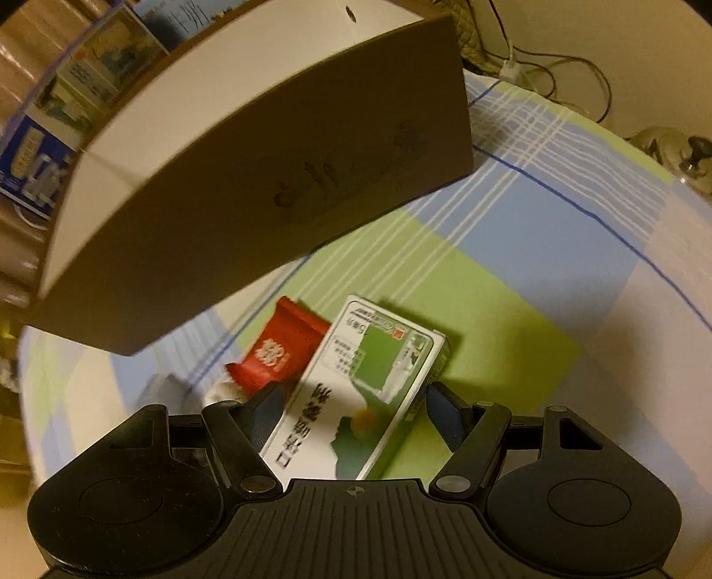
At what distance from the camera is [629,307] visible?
143mm

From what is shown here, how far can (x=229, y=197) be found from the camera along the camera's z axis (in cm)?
15.9

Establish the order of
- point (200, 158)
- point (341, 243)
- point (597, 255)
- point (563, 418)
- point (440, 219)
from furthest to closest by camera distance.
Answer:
point (341, 243), point (440, 219), point (597, 255), point (200, 158), point (563, 418)

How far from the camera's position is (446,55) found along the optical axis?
11.8cm

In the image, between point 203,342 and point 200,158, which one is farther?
point 203,342

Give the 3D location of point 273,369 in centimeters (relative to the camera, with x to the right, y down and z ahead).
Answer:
(-4.7, 3.5, 18.7)

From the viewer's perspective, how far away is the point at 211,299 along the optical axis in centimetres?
23.9

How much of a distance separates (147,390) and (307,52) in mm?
377

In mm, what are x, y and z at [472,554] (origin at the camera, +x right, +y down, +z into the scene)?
(18, 38, 39)

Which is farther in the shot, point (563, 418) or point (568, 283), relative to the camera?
point (568, 283)

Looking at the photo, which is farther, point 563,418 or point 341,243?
point 341,243

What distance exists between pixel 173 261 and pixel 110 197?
0.807ft

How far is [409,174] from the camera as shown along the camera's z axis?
19.0 cm

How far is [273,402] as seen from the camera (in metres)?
0.118

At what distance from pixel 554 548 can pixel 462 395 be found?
13.4cm

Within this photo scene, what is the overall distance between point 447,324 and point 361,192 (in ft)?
0.305

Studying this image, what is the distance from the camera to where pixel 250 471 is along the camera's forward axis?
6.2 cm

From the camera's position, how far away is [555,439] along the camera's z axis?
0.067m

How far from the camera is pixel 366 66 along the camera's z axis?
0.116 meters

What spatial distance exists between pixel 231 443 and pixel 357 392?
90 millimetres

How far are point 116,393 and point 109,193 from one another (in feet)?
0.779

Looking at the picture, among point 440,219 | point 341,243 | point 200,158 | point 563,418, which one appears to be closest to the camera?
point 563,418

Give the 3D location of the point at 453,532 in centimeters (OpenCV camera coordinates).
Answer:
(1.6, 3.7, 4.4)
